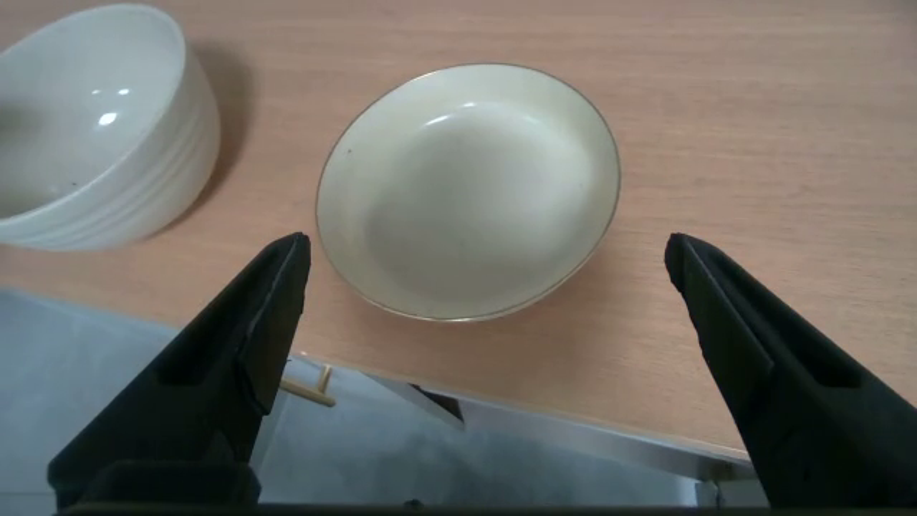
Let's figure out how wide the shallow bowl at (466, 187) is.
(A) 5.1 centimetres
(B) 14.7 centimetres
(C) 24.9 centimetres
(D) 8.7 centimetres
(B)
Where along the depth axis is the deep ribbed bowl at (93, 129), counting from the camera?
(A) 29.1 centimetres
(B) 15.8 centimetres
(A)
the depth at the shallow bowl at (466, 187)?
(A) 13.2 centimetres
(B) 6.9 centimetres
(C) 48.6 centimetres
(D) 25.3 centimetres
(D)
